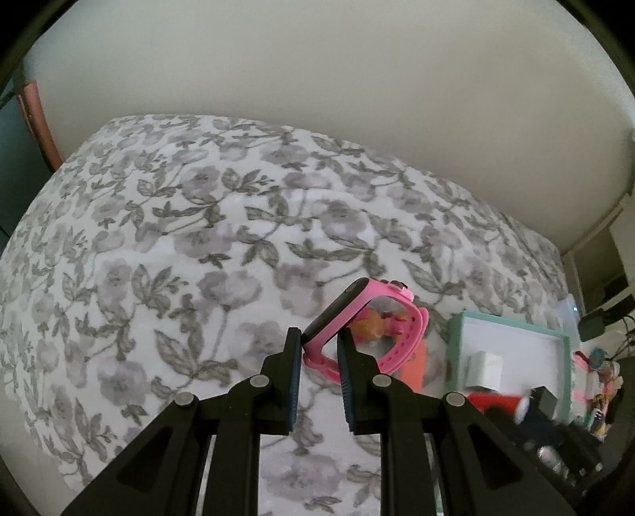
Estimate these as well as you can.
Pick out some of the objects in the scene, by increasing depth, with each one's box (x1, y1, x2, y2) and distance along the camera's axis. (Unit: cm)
1. white plastic box: [466, 350, 503, 391]; 20.7 cm
2. orange plastic object: [398, 339, 427, 393]; 20.8 cm

